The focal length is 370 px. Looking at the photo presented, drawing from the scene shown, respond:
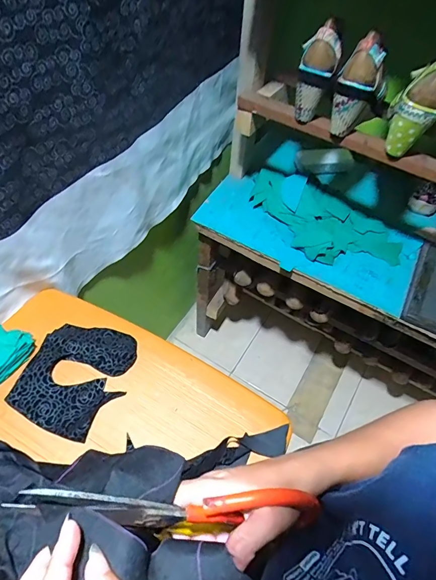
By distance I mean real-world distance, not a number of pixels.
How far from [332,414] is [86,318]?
93.8 centimetres

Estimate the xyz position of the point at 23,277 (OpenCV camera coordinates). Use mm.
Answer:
(-295, -19, 568)

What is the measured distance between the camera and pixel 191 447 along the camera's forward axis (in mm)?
501

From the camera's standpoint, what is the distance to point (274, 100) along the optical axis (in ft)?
2.203

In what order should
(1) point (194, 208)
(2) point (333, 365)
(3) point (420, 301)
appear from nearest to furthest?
1. (3) point (420, 301)
2. (1) point (194, 208)
3. (2) point (333, 365)

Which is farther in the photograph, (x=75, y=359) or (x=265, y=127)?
(x=265, y=127)

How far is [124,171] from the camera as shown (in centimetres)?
62.8

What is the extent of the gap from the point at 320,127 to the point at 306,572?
0.631 meters

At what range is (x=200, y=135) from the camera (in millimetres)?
798

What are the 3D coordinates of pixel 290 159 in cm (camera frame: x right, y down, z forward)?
(18.4, -33.1, 94.3)

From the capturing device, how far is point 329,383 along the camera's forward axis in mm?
1283

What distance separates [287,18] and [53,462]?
28.76 inches

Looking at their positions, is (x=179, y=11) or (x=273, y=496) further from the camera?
(x=179, y=11)

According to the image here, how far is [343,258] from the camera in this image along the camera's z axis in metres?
0.838

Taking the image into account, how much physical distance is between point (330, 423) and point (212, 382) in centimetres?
83.0

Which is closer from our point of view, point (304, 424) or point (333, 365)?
point (304, 424)

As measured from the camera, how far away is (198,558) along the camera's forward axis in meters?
0.240

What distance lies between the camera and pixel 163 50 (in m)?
0.559

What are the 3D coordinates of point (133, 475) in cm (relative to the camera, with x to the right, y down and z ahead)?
(-5.8, 12.7, 25.6)

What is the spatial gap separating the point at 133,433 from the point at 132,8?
55.4 cm

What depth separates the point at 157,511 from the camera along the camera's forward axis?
0.243 metres

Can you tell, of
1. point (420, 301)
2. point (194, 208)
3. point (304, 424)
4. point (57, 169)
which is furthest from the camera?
point (304, 424)

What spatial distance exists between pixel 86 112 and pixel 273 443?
513 mm
